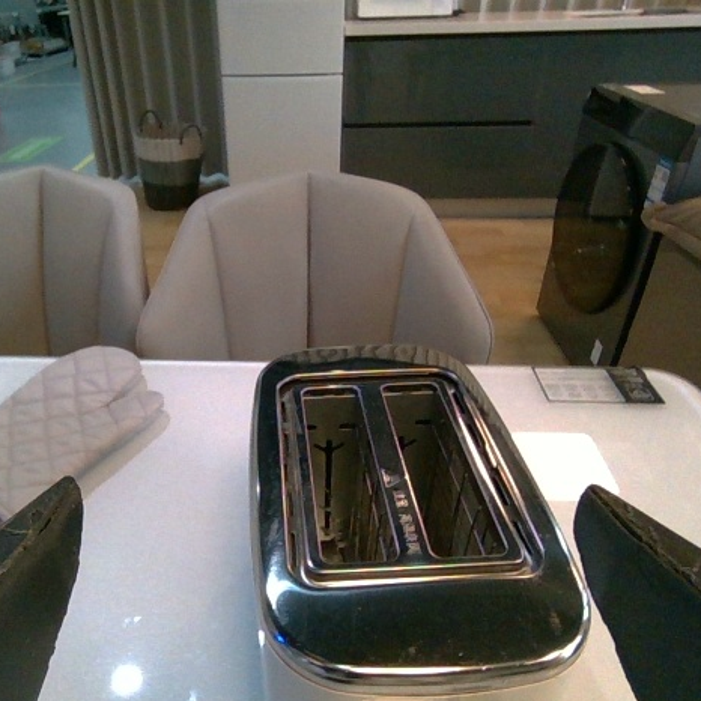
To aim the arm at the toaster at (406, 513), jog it 2.3 inches right and 5.9 inches down.
